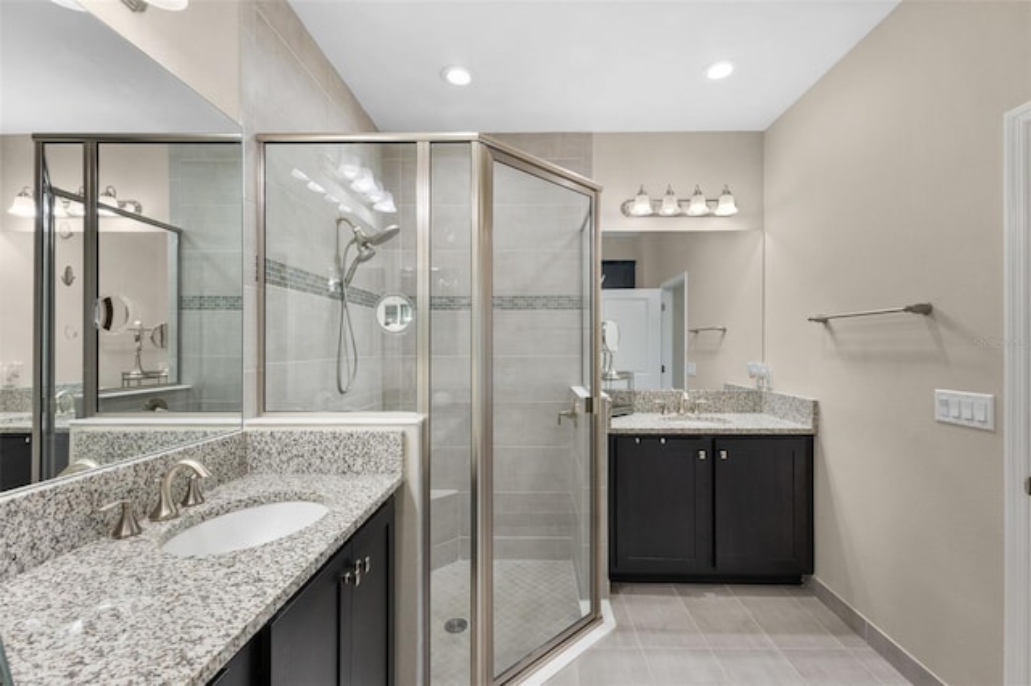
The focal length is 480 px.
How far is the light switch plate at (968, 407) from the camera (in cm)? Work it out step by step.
Edges: (934, 406), (994, 413)
Actual span ~ 20.8 cm
Span in pixels = sqrt((994 - 934)**2 + (413 - 406)**2) = 60 px
Depth = focal length * actual span / span in pixels = 480 * 20.8 / 60 = 166.4 cm
